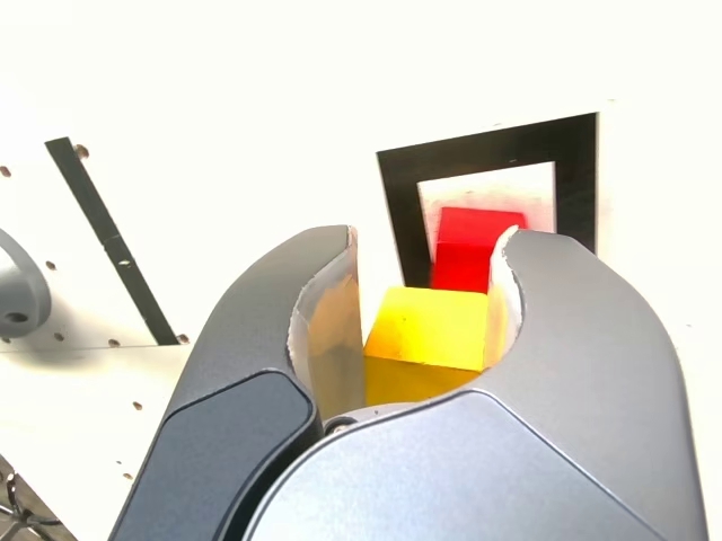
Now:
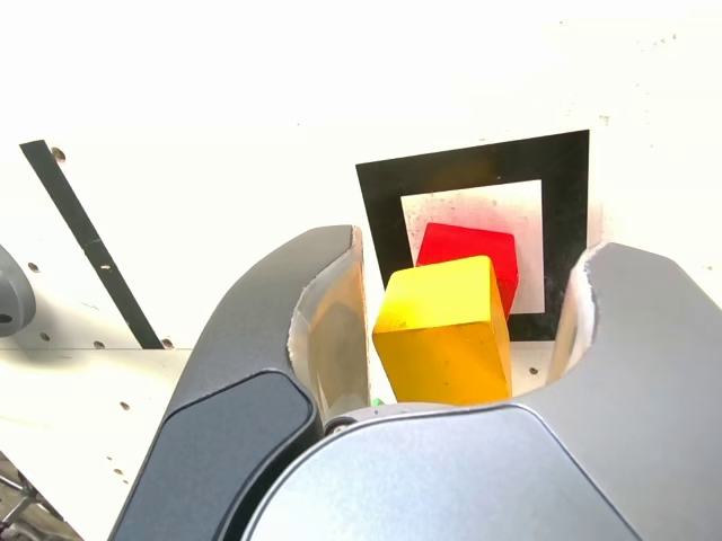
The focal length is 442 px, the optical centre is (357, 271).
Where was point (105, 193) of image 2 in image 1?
[127, 188]
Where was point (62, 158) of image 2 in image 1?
[86, 154]
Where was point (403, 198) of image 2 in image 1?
[420, 184]
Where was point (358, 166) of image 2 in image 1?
[378, 153]
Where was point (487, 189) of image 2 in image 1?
[502, 172]
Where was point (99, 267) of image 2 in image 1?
[118, 263]
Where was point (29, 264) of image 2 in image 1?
[47, 262]
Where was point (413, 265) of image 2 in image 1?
[430, 250]
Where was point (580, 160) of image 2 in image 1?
[589, 142]
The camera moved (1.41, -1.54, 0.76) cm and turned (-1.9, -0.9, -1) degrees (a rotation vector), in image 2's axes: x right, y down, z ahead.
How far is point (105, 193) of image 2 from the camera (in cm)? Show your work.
Same point in image 1: (127, 188)
Lens distortion: small
With the camera's turn undone = (127, 188) rotated by (1.9, 0.9, 1) degrees = (136, 170)
Parallax in x = 136 - 105 = 31 px
Pixels from centre = 136 - 357 = -221 px
Depth = (focal length * move right - pixels from centre * move ahead) / parallax = (442 * 1.41 - (-221) * 0.76) / 31 = (623.22 - (-167.96)) / 31 = 791.18 / 31 = 25.5 cm
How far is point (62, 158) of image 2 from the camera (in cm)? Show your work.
Same point in image 1: (86, 154)
Lens distortion: small
With the camera's turn undone = (86, 154) rotated by (1.9, 0.9, 1) degrees = (95, 135)
Parallax in x = 95 - 62 = 33 px
Pixels from centre = 95 - 357 = -262 px
Depth = (focal length * move right - pixels from centre * move ahead) / parallax = (442 * 1.41 - (-262) * 0.76) / 33 = (623.22 - (-199.12)) / 33 = 822.34 / 33 = 24.9 cm
